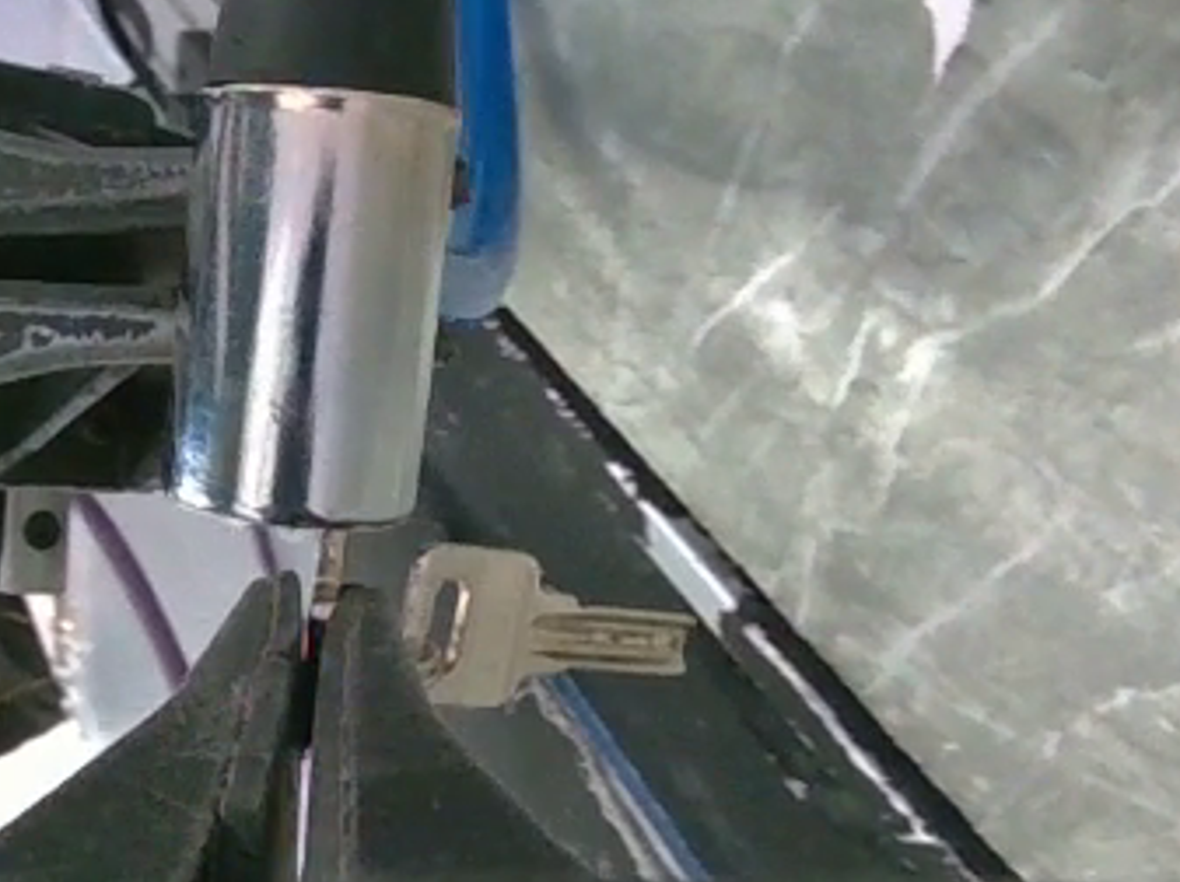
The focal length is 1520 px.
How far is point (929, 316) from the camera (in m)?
0.233
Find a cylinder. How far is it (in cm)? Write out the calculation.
Position in the image: (323, 180)
Edges: (292, 521), (331, 93)
Size in the image = sqrt((331 - 292)^2 + (521 - 93)^2) = 430 px
Physical size ≈ 3.8 cm
Depth = focal length * physical size / size in the image = 1520 * 3.8 / 430 = 13.4 cm
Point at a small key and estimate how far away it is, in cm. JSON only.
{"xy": [498, 635], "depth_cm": 15.3}
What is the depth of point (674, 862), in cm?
32.1
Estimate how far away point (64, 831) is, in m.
0.084
